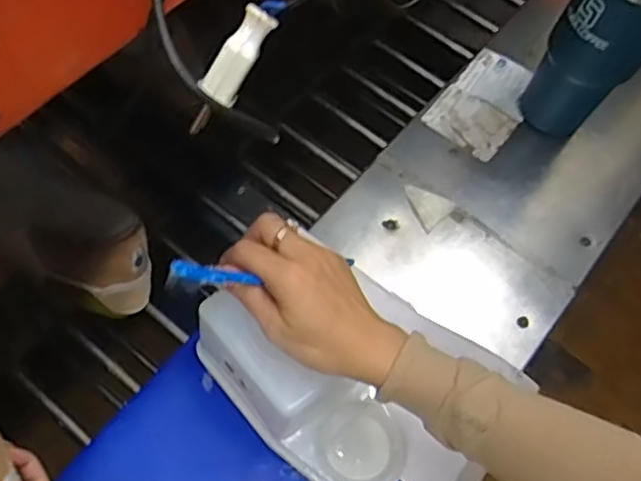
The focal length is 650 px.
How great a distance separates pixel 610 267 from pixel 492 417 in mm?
1351

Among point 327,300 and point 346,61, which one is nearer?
point 327,300

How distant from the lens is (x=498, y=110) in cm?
74.9

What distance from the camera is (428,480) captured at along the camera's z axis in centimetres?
52.2

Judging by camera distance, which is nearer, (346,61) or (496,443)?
(496,443)

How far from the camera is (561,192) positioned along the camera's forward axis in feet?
2.362

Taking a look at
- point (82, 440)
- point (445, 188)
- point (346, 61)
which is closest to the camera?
point (82, 440)

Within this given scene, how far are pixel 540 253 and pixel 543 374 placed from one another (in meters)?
0.858

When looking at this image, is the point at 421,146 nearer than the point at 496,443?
No

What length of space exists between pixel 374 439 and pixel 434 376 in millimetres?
115

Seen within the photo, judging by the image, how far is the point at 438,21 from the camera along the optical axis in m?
0.888

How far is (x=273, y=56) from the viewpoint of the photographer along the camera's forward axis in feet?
2.818

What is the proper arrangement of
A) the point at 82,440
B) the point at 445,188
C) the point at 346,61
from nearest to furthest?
the point at 82,440 < the point at 445,188 < the point at 346,61

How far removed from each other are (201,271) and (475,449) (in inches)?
8.46

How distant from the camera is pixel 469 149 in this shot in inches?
28.41

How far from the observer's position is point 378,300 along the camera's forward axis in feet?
2.000

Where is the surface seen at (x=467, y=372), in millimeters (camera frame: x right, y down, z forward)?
(97, 89, 438)

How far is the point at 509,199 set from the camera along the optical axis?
2.275 feet

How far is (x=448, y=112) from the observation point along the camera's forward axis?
74.3cm

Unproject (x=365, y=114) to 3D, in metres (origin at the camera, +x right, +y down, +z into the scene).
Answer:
(0.055, -0.160, 0.847)

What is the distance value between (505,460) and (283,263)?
19.2 centimetres

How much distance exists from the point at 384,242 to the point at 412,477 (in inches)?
8.76

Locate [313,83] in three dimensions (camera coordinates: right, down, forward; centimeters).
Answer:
(-1.2, -20.2, 85.1)
